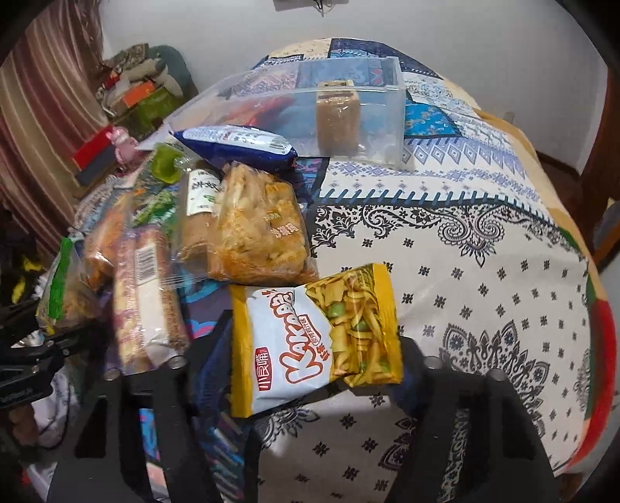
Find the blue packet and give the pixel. x=240, y=145
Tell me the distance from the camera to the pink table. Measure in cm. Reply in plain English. I can't spot any pink table.
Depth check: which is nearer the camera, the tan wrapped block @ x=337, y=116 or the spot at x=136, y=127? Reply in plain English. The tan wrapped block @ x=337, y=116, by the look of it.
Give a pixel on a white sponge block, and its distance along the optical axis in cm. I don't see any white sponge block in this image.
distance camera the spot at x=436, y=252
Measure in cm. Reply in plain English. 12.5 centimetres or so.
